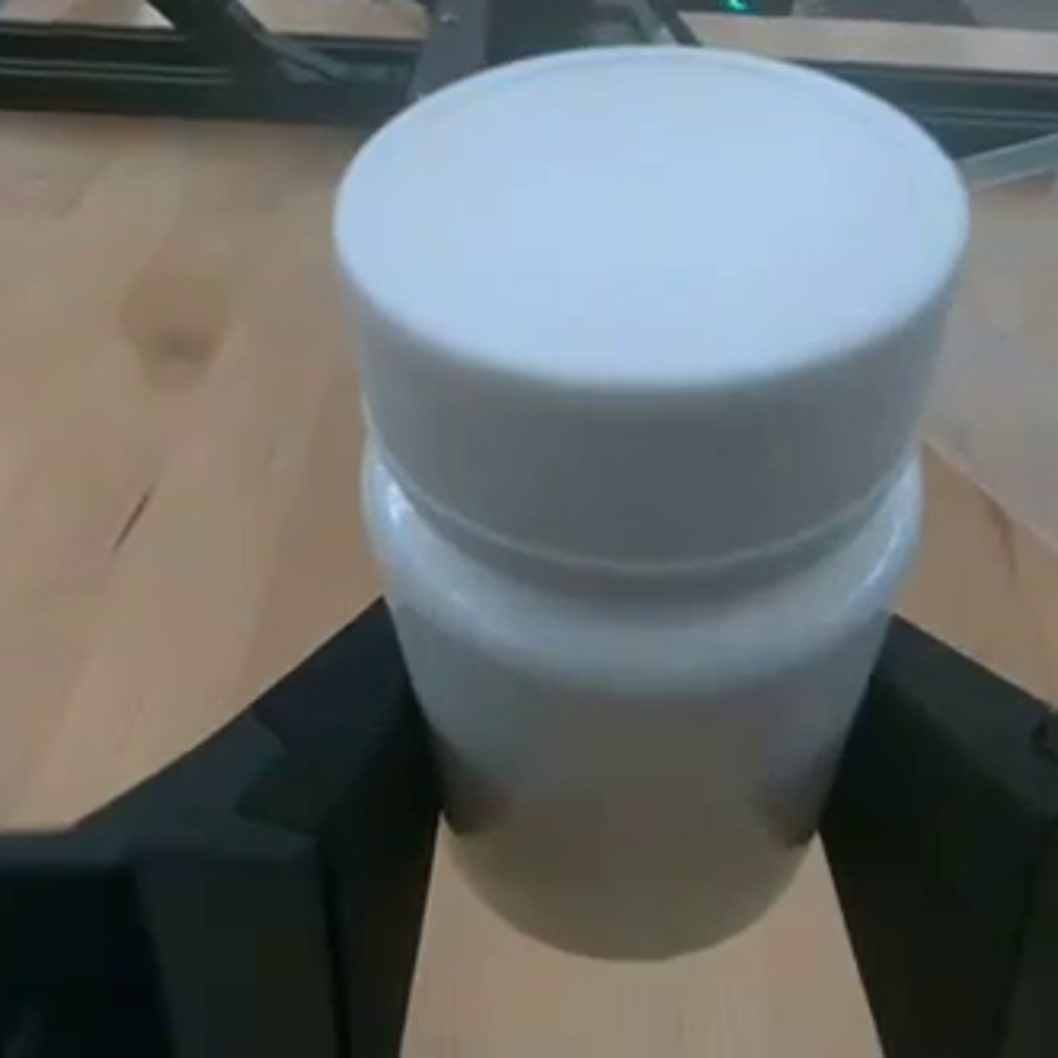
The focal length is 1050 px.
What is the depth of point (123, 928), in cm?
4.0
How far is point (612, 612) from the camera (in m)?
0.063
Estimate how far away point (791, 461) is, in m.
0.055
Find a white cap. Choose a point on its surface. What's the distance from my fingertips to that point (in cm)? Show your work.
Where the fingertips would meet: at (610, 670), depth ≈ 10.9 cm
White cap: at (650, 225), depth ≈ 6.0 cm
Forward = object depth - fingertip depth = 6.0 - 10.9 = -4.9 cm
Right of the fingertips ≈ -0.2 cm
Down from the fingertips ≈ -3.4 cm
Total distance = √(forward² + right² + down²) = √((-4.9)² + (-0.2)² + (-3.4)²) = 6.0 cm
